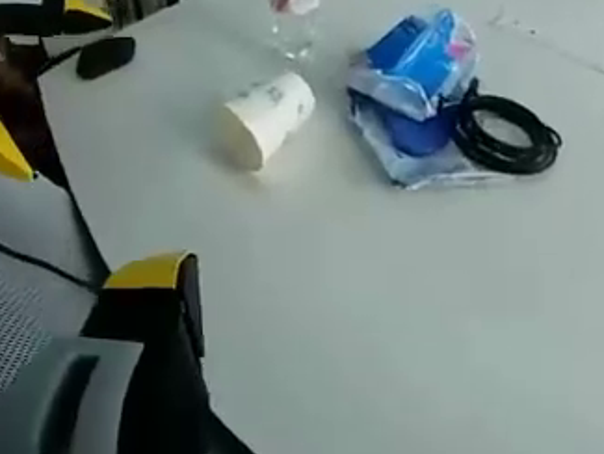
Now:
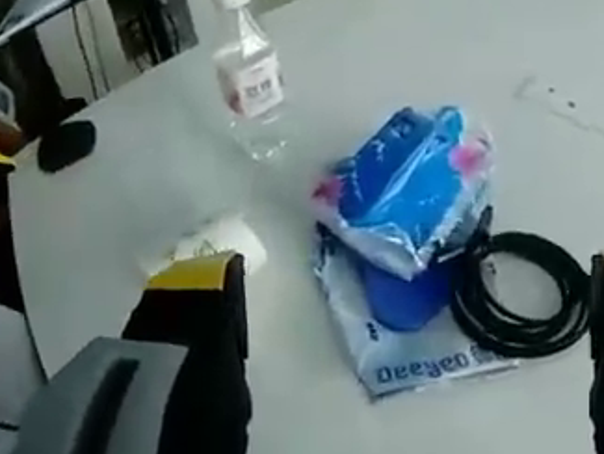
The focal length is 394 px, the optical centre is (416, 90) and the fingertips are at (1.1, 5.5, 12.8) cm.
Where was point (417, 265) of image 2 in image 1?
[427, 109]
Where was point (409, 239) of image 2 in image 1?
[422, 89]
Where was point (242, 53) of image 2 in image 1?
out of view
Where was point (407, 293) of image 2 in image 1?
[420, 131]
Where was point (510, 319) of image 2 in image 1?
[498, 145]
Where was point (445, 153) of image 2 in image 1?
[441, 44]
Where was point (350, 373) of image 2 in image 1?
[382, 180]
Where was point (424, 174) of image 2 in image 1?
[428, 54]
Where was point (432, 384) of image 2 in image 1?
[446, 181]
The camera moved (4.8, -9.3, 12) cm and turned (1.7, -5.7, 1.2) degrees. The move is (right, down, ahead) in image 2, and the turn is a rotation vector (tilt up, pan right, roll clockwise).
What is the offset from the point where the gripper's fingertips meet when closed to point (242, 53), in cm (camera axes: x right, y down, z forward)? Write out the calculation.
Same point in image 1: out of view, so can't triangulate
Estimated depth ≈ 29.8 cm
Right of the camera ≈ -14.2 cm
Down from the camera ≈ -3.0 cm
Offset = (right, down, depth) − fingertips = (-14.2, -3.0, 29.8) − (1.1, 5.5, 12.8) = (-15.3, -8.5, 17.0) cm
Between the fingers? no
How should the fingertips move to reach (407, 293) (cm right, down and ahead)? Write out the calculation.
Same point in image 1: (420, 131)
Lens distortion: too large to triangulate
Estimated depth ≈ 24.7 cm
Right of the camera ≈ -0.6 cm
Down from the camera ≈ 14.1 cm
Offset = (right, down, depth) − fingertips = (-0.6, 14.1, 24.7) − (1.1, 5.5, 12.8) = (-1.7, 8.6, 11.9) cm
Between the fingers? no
